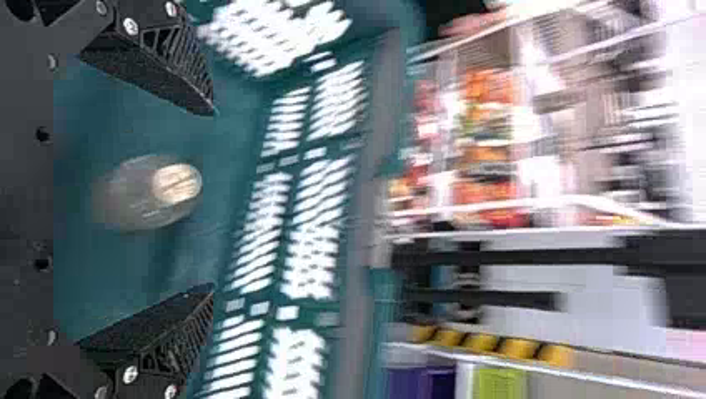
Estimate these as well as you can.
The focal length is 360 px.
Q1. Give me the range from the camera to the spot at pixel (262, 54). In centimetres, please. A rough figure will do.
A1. 45 cm

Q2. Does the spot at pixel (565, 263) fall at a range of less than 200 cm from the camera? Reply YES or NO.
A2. YES

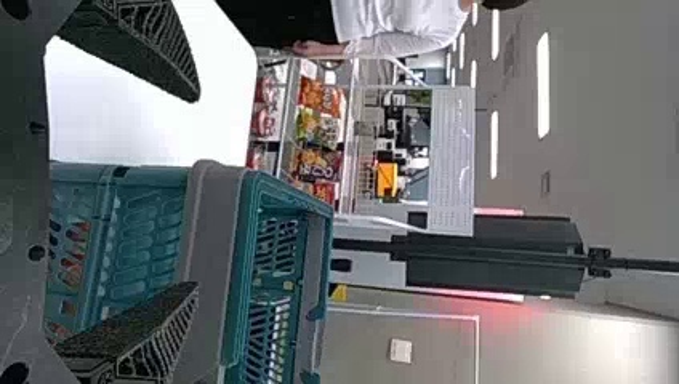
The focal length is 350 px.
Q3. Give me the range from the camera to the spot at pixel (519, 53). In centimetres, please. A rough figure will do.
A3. 519 cm

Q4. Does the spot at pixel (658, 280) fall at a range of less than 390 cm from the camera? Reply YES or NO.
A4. YES

